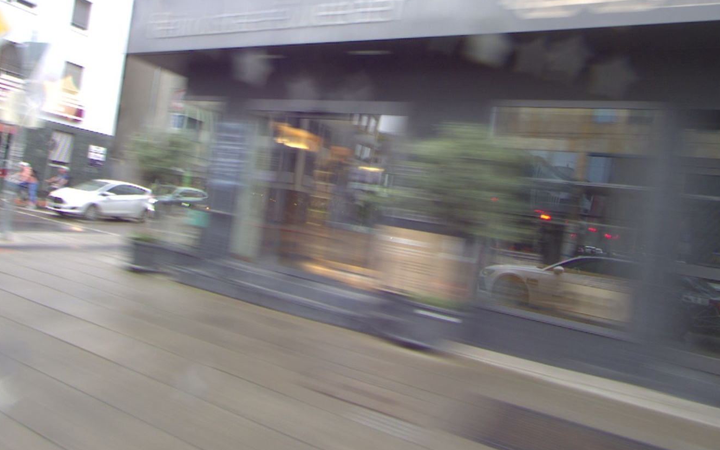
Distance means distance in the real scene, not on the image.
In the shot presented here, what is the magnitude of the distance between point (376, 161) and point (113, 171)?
22.3m

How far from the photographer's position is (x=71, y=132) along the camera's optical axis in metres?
25.6

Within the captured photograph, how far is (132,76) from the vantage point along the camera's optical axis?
31.3 m

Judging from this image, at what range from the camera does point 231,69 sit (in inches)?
336

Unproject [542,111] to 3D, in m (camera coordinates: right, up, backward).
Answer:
(2.09, 1.27, -6.39)

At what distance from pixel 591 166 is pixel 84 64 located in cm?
2519

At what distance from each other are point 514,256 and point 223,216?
4.39 m

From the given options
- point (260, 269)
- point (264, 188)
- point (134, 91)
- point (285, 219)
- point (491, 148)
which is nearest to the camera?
point (491, 148)

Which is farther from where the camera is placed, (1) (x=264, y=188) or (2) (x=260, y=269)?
(1) (x=264, y=188)

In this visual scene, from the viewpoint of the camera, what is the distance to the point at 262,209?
10335mm

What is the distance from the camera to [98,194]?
58.5 ft

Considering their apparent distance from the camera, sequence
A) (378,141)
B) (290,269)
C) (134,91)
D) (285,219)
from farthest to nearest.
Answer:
(134,91) > (378,141) > (285,219) > (290,269)

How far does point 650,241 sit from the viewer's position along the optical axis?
5.73 m

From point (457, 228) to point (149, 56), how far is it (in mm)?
5788

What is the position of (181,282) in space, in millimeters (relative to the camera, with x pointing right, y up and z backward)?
(-2627, -818, -7643)

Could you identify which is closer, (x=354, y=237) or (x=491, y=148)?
(x=491, y=148)

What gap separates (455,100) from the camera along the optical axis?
6.65 metres

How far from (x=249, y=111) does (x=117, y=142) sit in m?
27.0

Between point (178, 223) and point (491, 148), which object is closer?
point (491, 148)

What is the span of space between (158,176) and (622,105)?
241 inches

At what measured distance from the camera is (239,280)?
7610mm

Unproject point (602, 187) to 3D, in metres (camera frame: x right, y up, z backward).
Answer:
(3.99, 0.62, -9.37)

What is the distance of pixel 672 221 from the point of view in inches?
222
